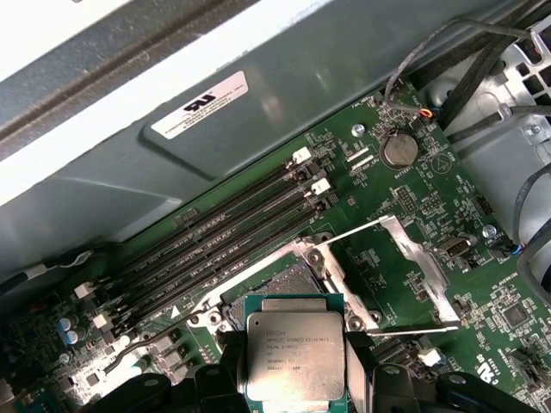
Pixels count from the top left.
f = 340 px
Between the point at (510, 70) and the point at (46, 96), the one lying at greater depth is the point at (510, 70).
Between the point at (328, 365) and the point at (272, 180), the one lying at greater depth is the point at (272, 180).
The Euclidean distance from the point at (272, 180) to the point at (46, 96) measures 0.151 meters.
The distance from the camera to the point at (216, 228) comes out to 0.207 meters.
